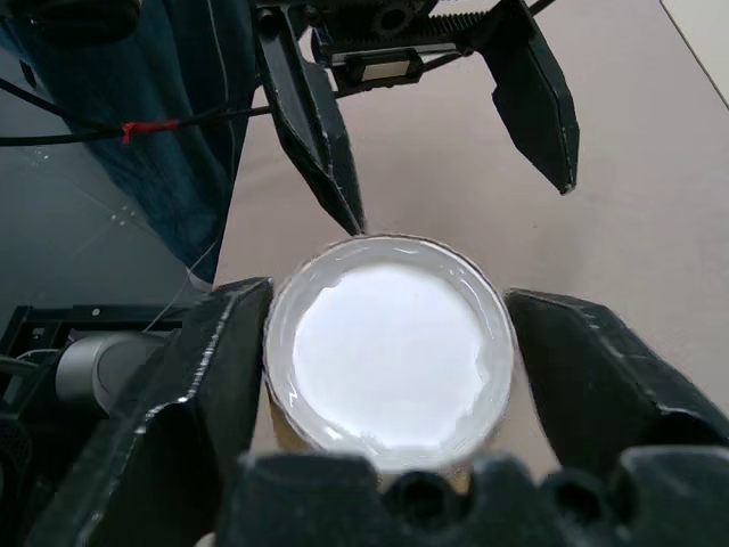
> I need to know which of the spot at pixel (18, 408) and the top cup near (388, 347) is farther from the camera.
spot at pixel (18, 408)
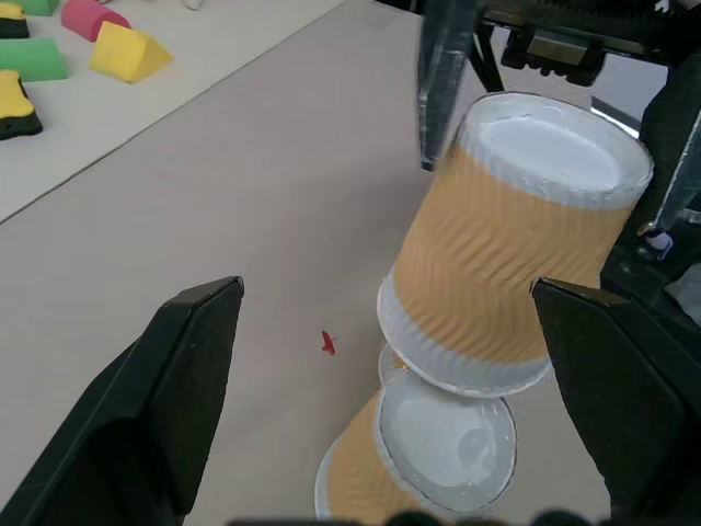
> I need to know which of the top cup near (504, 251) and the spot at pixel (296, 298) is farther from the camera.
spot at pixel (296, 298)
